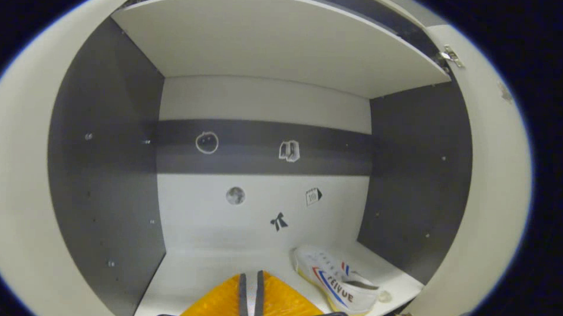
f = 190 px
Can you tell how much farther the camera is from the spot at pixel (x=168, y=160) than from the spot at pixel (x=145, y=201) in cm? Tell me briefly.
Close to 5.7 centimetres.

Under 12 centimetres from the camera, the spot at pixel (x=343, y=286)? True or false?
false

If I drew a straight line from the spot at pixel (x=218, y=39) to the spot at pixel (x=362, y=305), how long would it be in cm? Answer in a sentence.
I'd say 47.2 centimetres.

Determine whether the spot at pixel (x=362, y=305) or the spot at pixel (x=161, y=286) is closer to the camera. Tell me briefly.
The spot at pixel (x=362, y=305), by the look of it.

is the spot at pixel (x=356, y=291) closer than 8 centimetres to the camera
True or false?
false

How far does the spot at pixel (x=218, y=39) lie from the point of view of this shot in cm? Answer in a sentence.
It's 21.1 centimetres away.

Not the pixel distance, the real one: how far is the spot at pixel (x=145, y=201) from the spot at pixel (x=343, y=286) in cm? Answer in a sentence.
The distance is about 35.8 centimetres.

